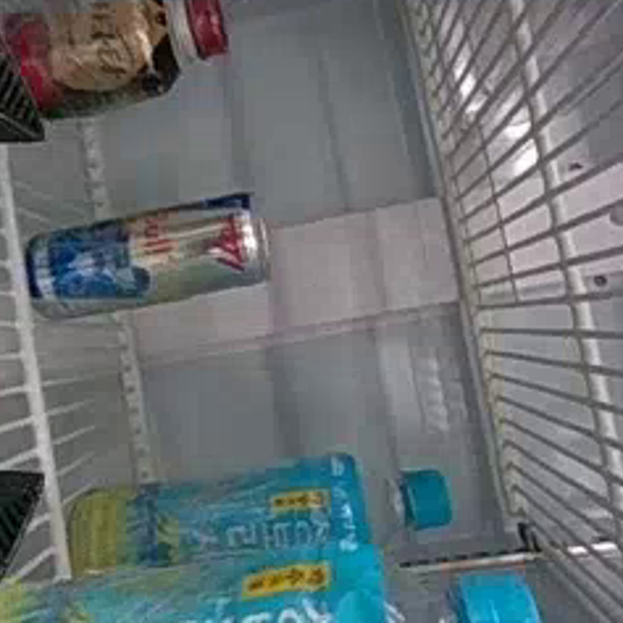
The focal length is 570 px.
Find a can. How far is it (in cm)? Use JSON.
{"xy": [143, 253], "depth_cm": 30.3}
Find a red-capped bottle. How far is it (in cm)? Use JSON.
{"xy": [106, 48], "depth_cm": 32.5}
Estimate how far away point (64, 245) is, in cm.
31.3
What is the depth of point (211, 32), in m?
0.336
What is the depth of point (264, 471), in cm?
31.4
